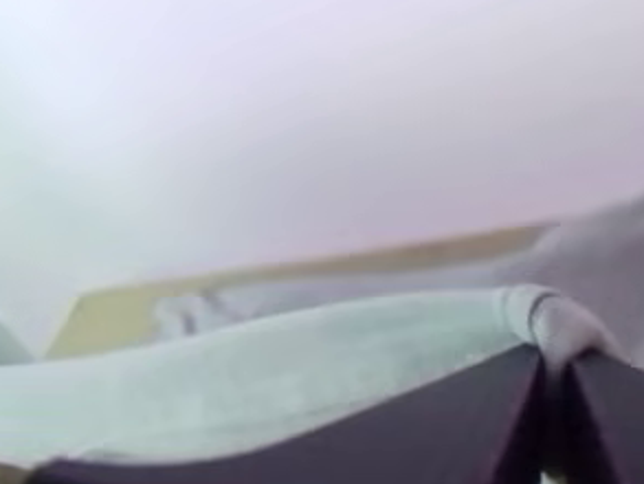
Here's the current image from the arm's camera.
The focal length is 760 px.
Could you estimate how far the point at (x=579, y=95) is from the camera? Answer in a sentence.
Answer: The camera sees the point at (x=579, y=95) at a depth of 48.4 cm.
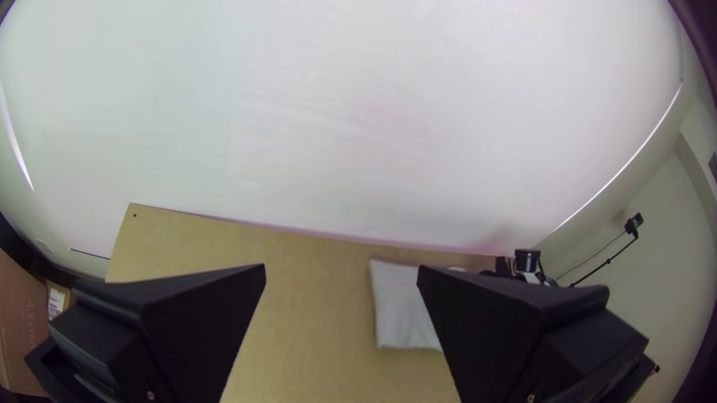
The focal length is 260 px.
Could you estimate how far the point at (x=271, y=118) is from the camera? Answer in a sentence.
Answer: The camera sees the point at (x=271, y=118) at a depth of 32.4 cm.
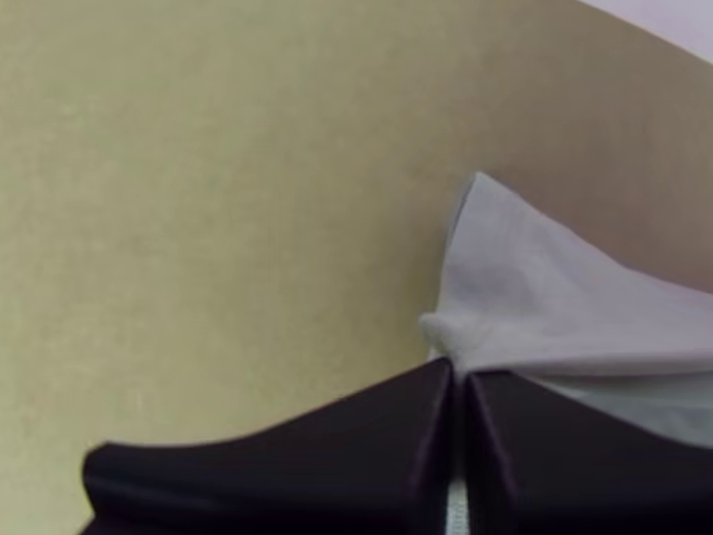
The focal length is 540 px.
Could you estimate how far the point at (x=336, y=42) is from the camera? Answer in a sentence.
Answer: The camera sees the point at (x=336, y=42) at a depth of 21.6 cm.
